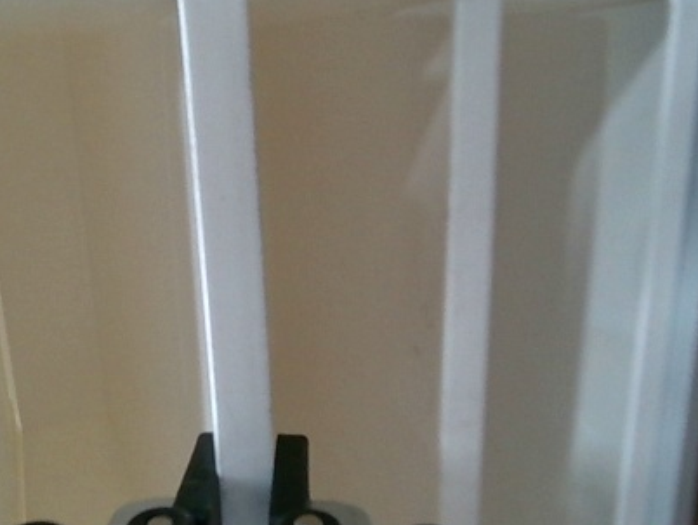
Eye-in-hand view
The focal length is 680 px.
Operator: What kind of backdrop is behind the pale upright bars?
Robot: Plain beige and tan panels fill the space behind them.
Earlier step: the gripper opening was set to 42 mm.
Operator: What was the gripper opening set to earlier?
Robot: The gripper opening was set to 42 mm.
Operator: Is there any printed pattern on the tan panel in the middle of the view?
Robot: No, it looks plain, with just a few faint marks and soft pale reflections or shading.
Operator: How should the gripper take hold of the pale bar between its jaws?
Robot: Close gently from both sides.
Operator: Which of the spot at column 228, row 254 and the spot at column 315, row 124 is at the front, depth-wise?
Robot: The closer one is the spot at column 228, row 254.
